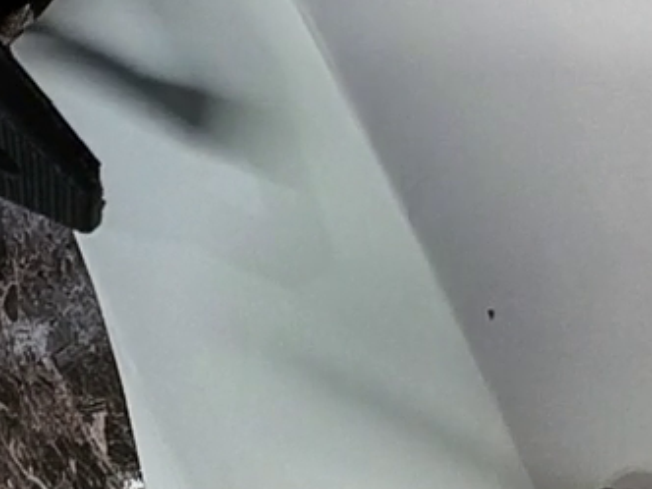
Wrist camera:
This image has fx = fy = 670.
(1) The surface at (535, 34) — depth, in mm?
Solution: 107 millimeters
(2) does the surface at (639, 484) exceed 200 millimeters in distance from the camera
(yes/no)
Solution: no
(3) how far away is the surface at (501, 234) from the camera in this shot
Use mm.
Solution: 113 millimeters
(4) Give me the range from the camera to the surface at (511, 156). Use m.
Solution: 0.111 meters
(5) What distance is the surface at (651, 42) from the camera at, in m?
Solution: 0.094 meters
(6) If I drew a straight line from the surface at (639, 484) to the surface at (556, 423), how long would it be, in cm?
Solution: 1.8 centimeters
